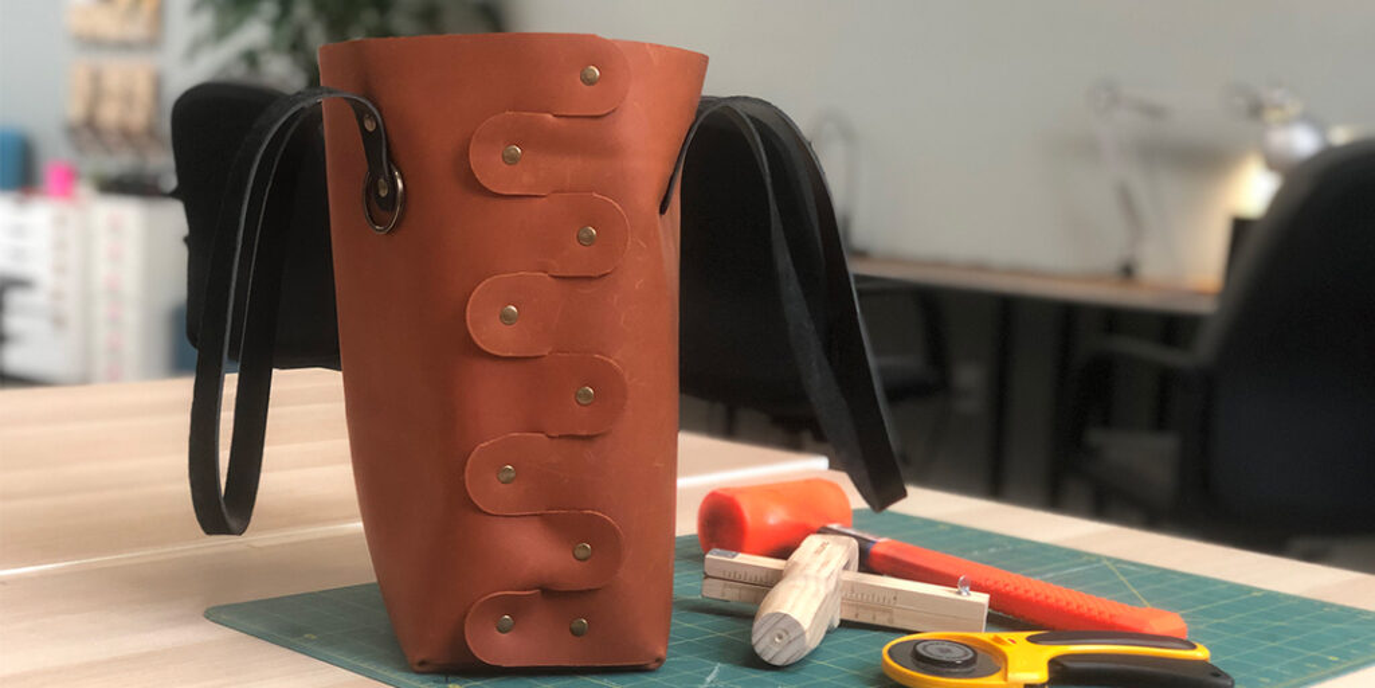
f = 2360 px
Tell me how far into the scene the orange tool handle at (1021, 591) sits, measured from the camera. Give it in cm. Number only.
126
Estimate depth: the black shoulder strap at (259, 303). Give it in cm. Number only.
126
What's the camera depth reading for the orange rubber mallet at (829, 515)? Give it in cm. Number only.
142
How far away does point (567, 294) sit from the point where this was shot? Give it in cm. Number only.
114
Which is nearest the camera out of point (521, 102) and point (772, 534)?
point (521, 102)
Depth to point (476, 328), please. Give it in cm. Number only.
113
What's the as-the-crow-flies distance from the orange rubber mallet at (829, 515) to the orange tool handle at (1021, 591)? Give it in cm. Number only.
18
